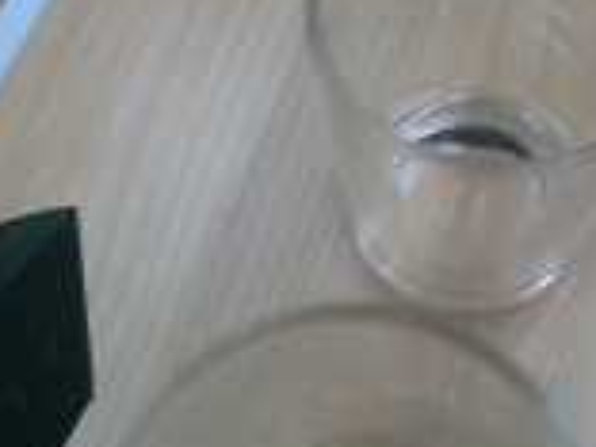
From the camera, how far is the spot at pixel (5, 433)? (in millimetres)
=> about 80 millimetres
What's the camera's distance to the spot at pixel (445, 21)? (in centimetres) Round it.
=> about 21 centimetres
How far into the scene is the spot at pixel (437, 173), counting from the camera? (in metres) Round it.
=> about 0.15 metres
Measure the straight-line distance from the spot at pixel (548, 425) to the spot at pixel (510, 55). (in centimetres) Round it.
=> about 10 centimetres
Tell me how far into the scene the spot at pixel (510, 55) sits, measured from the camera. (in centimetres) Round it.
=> about 22 centimetres
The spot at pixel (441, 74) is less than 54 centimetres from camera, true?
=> yes
